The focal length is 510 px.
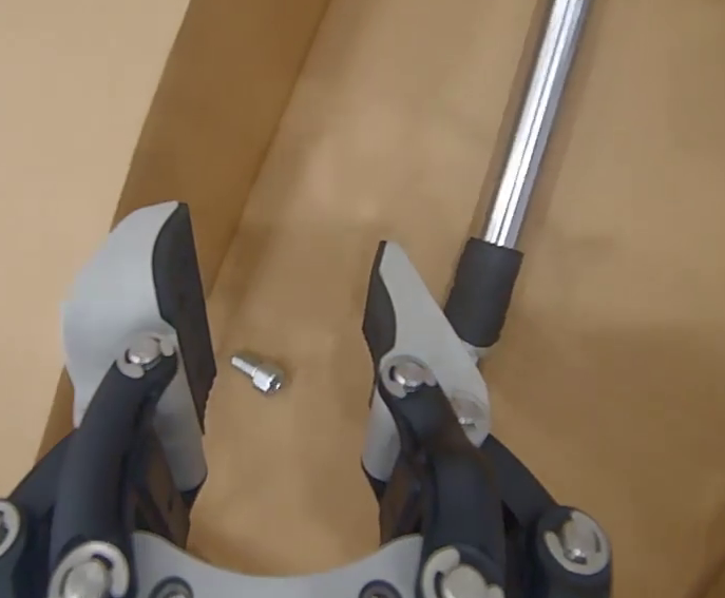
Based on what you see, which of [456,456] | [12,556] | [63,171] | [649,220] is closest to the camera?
[12,556]

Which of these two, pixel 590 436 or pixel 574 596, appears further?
pixel 590 436

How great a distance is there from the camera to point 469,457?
0.277 ft

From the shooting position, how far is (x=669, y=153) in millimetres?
186

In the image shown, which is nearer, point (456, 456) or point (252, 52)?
point (456, 456)

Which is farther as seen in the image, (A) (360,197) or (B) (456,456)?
(A) (360,197)

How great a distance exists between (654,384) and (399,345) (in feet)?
0.418

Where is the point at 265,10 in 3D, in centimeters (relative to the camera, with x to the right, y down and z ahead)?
(-3.2, -10.1, 16.5)

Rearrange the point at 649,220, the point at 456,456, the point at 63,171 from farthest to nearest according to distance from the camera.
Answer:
1. the point at 649,220
2. the point at 63,171
3. the point at 456,456

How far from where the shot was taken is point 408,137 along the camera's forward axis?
0.194 metres

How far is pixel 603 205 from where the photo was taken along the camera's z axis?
0.629ft

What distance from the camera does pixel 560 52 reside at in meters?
0.172

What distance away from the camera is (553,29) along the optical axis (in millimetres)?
171

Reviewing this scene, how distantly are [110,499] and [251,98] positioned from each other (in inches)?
6.10

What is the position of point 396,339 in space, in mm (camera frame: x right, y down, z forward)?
(6, 8, 104)

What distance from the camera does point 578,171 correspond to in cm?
19.1

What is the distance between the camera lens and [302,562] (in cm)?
21.5

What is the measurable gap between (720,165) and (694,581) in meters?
0.137

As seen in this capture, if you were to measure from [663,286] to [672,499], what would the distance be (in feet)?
0.232

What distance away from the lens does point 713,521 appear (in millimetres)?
190

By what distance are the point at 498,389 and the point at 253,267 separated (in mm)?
107

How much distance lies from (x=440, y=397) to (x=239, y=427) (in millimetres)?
148

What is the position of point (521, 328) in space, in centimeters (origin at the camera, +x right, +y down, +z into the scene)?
(5.7, 1.0, 20.3)
